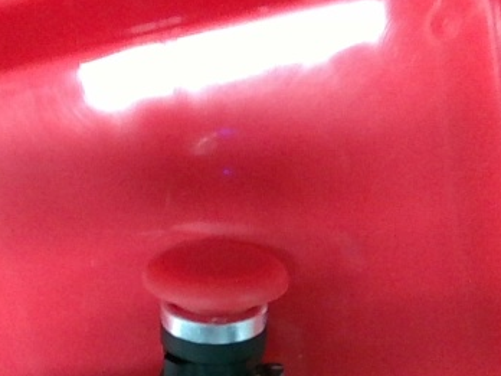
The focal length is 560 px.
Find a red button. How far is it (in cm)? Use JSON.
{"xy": [215, 275], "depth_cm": 15.0}
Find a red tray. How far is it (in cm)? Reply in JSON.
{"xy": [393, 87], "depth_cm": 15.5}
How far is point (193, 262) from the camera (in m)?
0.158
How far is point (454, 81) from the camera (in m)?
0.154
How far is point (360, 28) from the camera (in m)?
0.152
